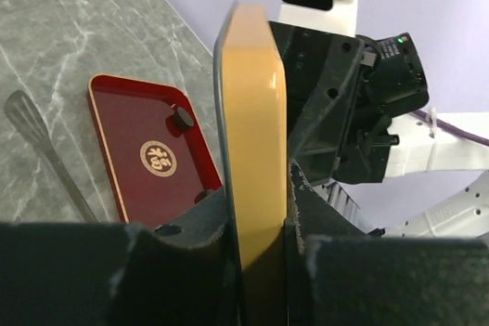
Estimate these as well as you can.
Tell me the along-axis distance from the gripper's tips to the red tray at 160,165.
7.2 in
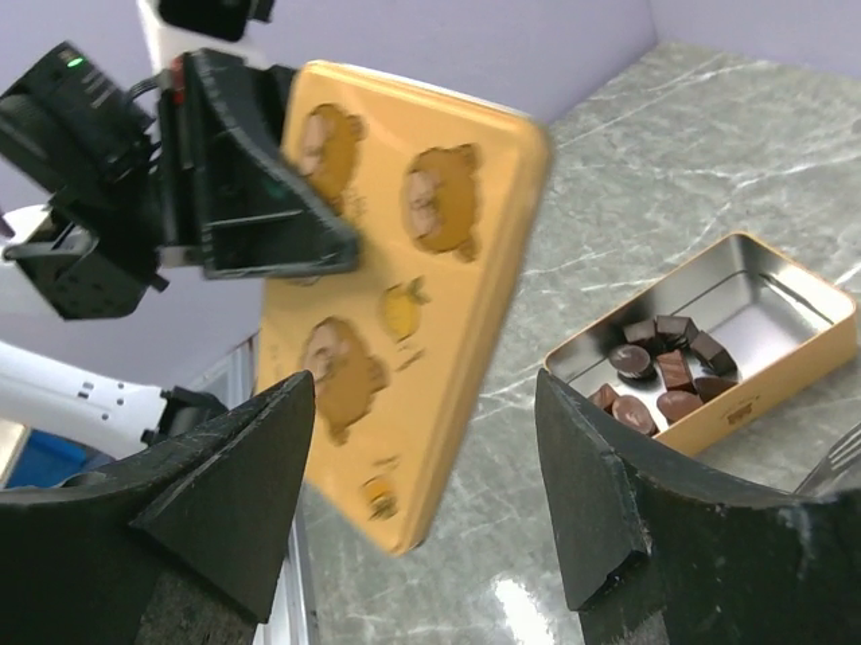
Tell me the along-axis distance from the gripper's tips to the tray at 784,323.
6.9 in
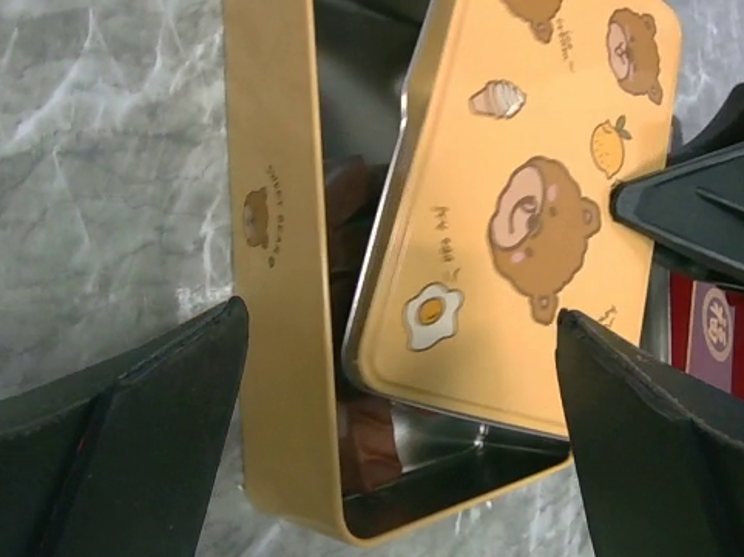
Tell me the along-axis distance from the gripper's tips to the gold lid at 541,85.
4.0 in
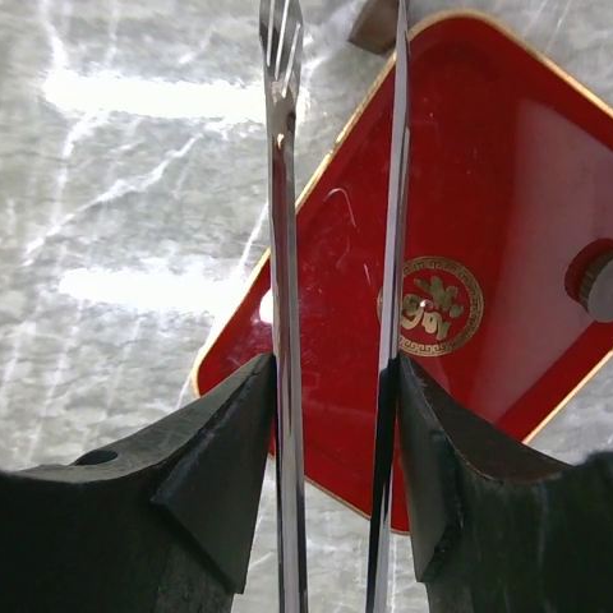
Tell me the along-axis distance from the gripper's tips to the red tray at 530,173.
4.8 in
